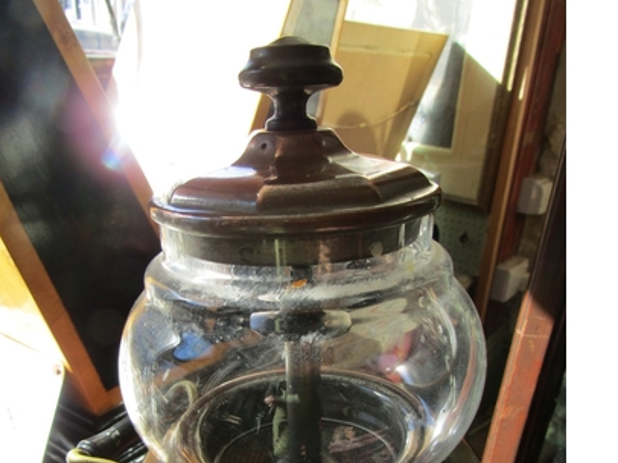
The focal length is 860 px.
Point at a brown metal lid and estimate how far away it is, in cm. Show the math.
Position in the image: (296, 182)
Edge pixels: (152, 200), (420, 172)
Size in the image = √((420 − 152)² + (200 − 172)²) = 269 px
Actual size ≈ 11.4 cm
Depth = focal length × actual size ÷ size in the image = 860 × 11.4 ÷ 269 = 36.4 cm
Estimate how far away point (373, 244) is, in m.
0.375
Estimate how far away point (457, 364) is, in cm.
46.0
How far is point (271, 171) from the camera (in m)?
0.373
